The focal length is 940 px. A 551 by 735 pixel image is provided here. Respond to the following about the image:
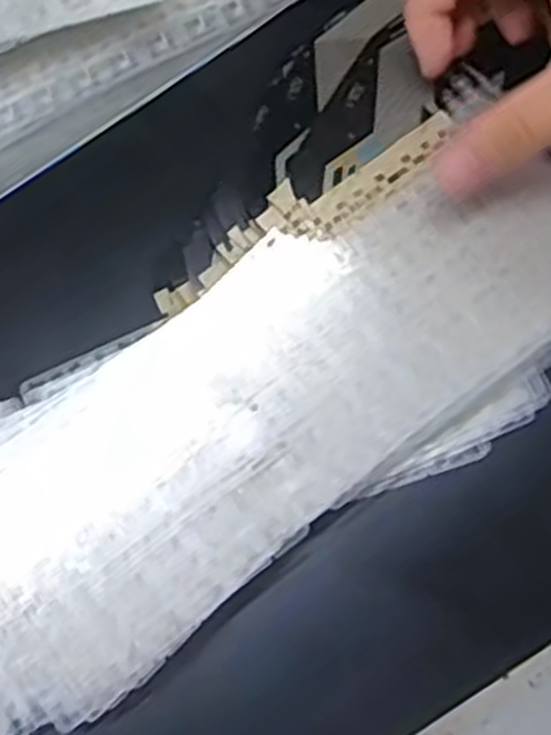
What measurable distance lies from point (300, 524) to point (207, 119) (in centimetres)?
16.9

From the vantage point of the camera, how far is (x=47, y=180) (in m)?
0.381

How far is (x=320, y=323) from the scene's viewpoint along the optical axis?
0.322 metres

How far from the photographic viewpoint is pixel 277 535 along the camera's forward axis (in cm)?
30.9

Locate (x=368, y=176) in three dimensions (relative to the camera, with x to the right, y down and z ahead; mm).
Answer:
(33, -68, 334)

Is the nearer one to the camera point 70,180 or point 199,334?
point 199,334

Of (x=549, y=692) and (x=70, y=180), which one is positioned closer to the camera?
(x=549, y=692)

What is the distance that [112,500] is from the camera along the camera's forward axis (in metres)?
0.313

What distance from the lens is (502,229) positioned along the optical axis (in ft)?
1.101

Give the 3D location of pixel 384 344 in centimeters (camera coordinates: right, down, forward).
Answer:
(3.7, -0.8, 32.2)

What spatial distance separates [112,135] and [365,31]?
111mm

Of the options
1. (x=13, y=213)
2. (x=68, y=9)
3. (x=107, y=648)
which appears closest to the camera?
(x=107, y=648)

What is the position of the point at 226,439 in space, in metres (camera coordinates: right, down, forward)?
(-0.017, 0.024, 0.315)

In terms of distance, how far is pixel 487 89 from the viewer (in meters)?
0.351

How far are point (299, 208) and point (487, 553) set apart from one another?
0.447 feet

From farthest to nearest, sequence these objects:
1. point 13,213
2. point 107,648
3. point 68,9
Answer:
1. point 13,213
2. point 68,9
3. point 107,648

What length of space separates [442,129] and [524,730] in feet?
0.685

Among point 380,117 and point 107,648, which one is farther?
point 380,117

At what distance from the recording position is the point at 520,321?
0.329 m

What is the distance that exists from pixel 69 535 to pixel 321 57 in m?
0.199

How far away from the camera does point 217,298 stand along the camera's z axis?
327 millimetres

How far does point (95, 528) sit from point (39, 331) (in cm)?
8.8

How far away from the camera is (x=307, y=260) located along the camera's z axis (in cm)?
32.6
